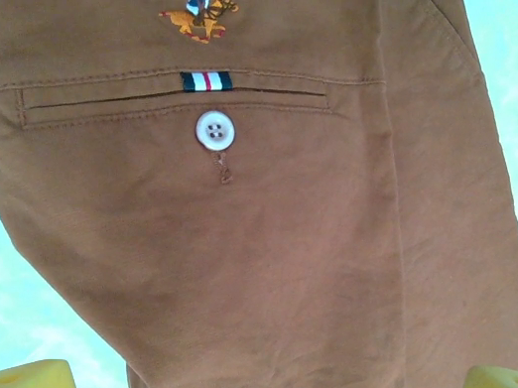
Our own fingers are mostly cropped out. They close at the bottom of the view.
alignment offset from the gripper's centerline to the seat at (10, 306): Left by 125 mm / down by 39 mm
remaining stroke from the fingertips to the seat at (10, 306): 84 mm
